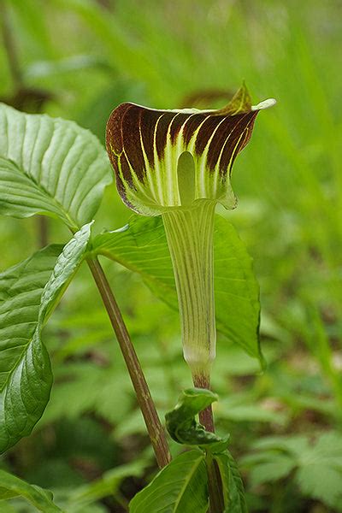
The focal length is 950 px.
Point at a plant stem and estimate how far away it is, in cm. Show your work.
Pixel: (132, 367)
Opposite edges: (94, 257), (166, 464)
Size in the image = sqrt((166 - 94)^2 + (464 - 257)^2) = 219 px
True size: about 7.8 cm
Distance = focal length * true size / size in the image = 950 * 7.8 / 219 = 33.8 cm
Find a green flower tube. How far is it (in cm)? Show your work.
Pixel: (183, 195)
Opposite edges: (175, 110), (201, 385)
Size in the image = sqrt((201 - 175)^2 + (385 - 110)^2) = 276 px
True size: about 9.1 cm
Distance = focal length * true size / size in the image = 950 * 9.1 / 276 = 31.3 cm
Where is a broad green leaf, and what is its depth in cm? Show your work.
Pixel: (160, 274)
Opposite edges: (105, 232), (259, 309)
Size in the image = sqrt((259 - 105)^2 + (309 - 232)^2) = 172 px
True size: about 6.4 cm
Distance = focal length * true size / size in the image = 950 * 6.4 / 172 = 35.3 cm
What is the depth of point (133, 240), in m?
0.340
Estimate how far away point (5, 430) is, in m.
0.311
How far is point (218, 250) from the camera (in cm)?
35.3
